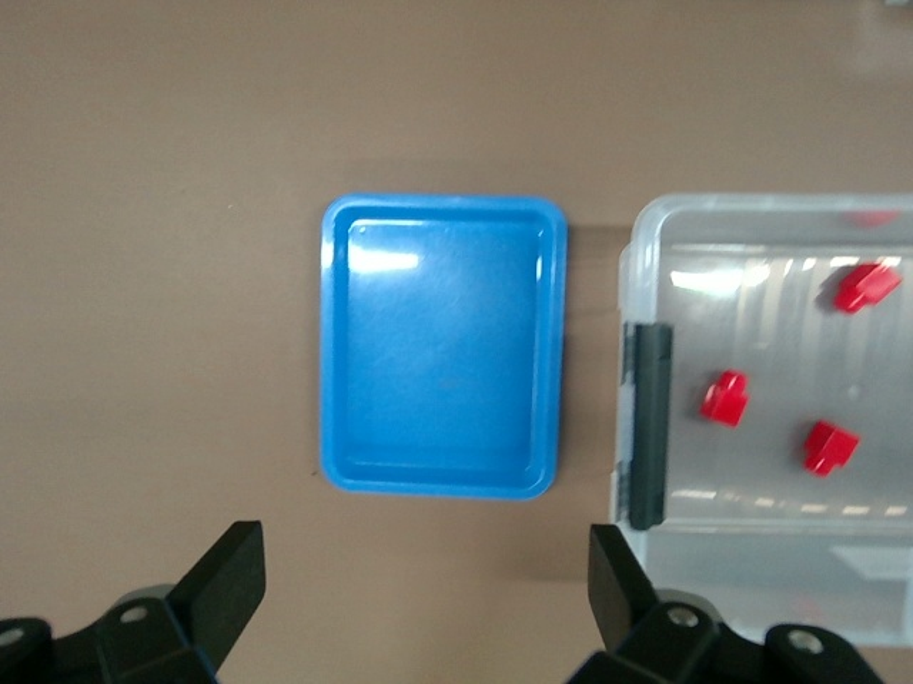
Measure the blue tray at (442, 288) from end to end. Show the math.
Physical span: about 33.1 cm
Opposite edges: (437, 495), (445, 197)
Span in pixels = sqrt((445 - 437)^2 + (495 - 197)^2) = 298 px
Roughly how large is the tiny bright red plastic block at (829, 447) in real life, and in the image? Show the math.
Physical span: about 5.8 cm
Opposite edges: (816, 474), (839, 427)
Span in pixels = sqrt((839 - 816)^2 + (474 - 427)^2) = 52 px
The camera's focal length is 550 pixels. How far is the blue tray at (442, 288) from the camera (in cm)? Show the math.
Depth = focal length * physical span / span in pixels = 550 * 33.1 / 298 = 61.1 cm
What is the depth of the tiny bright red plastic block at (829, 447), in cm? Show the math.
Depth = focal length * physical span / span in pixels = 550 * 5.8 / 52 = 61.3 cm
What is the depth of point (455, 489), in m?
0.626
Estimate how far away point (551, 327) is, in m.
0.606
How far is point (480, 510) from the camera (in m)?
0.657
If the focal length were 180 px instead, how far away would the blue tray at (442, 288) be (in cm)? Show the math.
Depth = focal length * physical span / span in pixels = 180 * 33.1 / 298 = 20.0 cm
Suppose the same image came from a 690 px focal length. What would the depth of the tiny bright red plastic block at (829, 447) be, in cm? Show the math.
Depth = focal length * physical span / span in pixels = 690 * 5.8 / 52 = 77.0 cm
